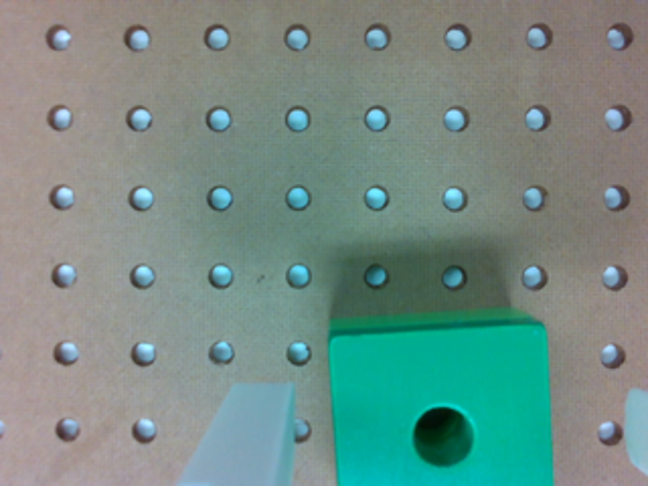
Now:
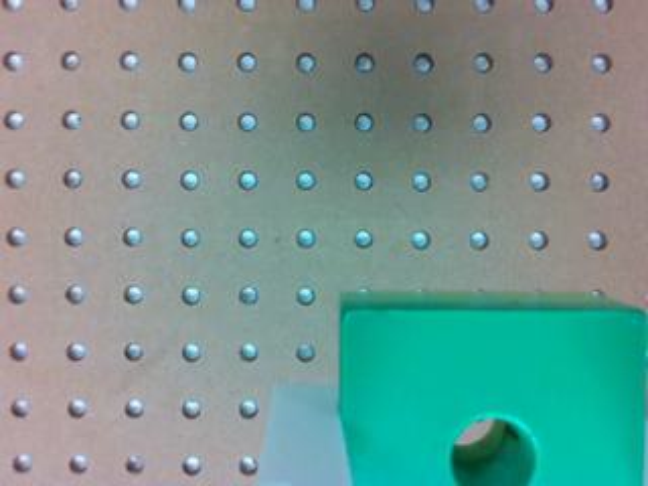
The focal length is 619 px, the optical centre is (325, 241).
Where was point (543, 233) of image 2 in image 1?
[622, 268]
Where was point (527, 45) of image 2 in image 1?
[598, 13]
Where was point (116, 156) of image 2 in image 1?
[42, 167]
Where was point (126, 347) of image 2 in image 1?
[58, 422]
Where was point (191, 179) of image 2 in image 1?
[143, 196]
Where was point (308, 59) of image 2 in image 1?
[301, 33]
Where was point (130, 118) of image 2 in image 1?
[61, 115]
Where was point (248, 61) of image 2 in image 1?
[218, 36]
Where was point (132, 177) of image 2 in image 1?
[64, 194]
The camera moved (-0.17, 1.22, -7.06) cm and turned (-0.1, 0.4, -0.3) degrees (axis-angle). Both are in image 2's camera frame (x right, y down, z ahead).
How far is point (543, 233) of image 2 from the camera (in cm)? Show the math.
Same point in image 1: (622, 268)
Lens distortion: small
Without the rotation = (622, 268) rotated by (0.1, -0.4, 0.3) degrees = (617, 268)
Shift in x = 617 - 543 = 74 px
Pixels from centre = 617 - 325 = 292 px
Depth = (focal length · move right - pixels from centre · move ahead) / shift = (619 · (-0.17) - 292 · (-7.06)) / 74 = (-105.23 - (-2061.52)) / 74 = 1956.29 / 74 = 26.4 cm
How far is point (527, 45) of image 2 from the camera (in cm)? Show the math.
Same point in image 1: (598, 13)
Lens distortion: small
Without the rotation = (598, 13) rotated by (0.1, -0.4, 0.3) degrees = (594, 14)
Shift in x = 594 - 527 = 67 px
Pixels from centre = 594 - 325 = 269 px
Depth = (focal length · move right - pixels from centre · move ahead) / shift = (619 · (-0.17) - 269 · (-7.06)) / 67 = (-105.23 - (-1899.14)) / 67 = 1793.91 / 67 = 26.8 cm
